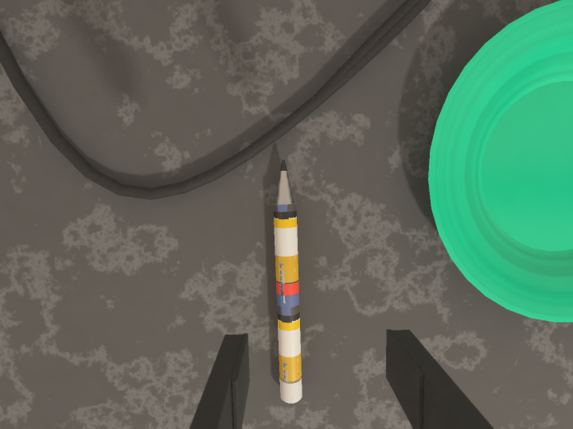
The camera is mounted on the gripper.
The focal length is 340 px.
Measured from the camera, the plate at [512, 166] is 18.0 centimetres away.
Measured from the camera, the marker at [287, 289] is 17.3 centimetres away.
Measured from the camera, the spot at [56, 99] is 16.7 centimetres away.
